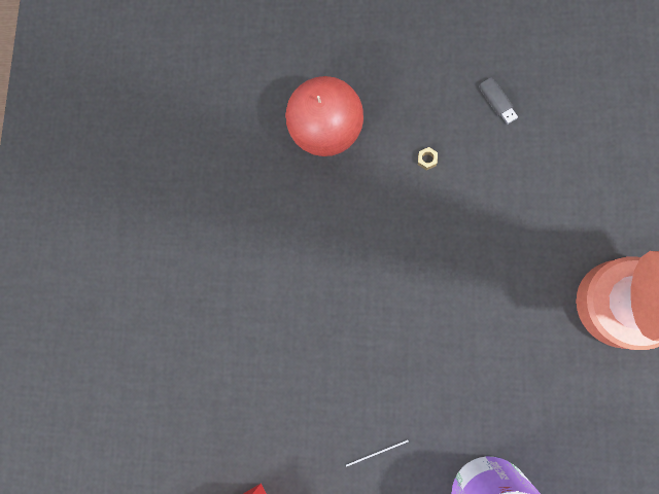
Measured from the camera, the farther of the spot at pixel (625, 339) and the USB stick located at (497, 100) is the USB stick located at (497, 100).
Along the camera's viewing axis, the spot at pixel (617, 320) is 45.6 cm out.
From the camera's viewpoint, the farther of the spot at pixel (466, 478) and the nut located at (430, 153) is the nut located at (430, 153).
The USB stick located at (497, 100) and the nut located at (430, 153) sit about 8.8 cm from each other.
